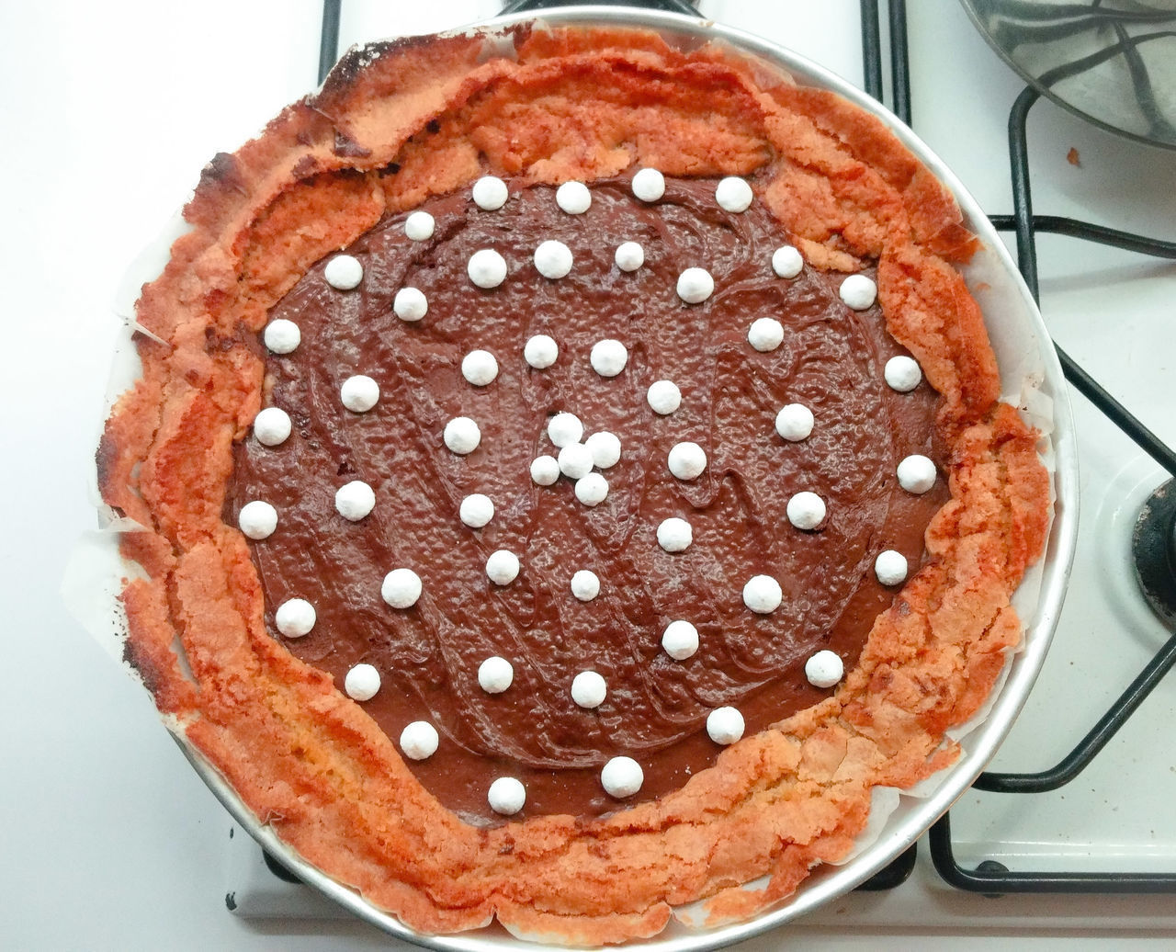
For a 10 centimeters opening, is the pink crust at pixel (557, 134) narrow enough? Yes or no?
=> No
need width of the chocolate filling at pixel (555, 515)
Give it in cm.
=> 21.3 centimeters
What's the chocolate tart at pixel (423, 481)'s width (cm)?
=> 27.6 centimeters
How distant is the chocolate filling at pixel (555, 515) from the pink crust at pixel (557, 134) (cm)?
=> 12.1 centimeters
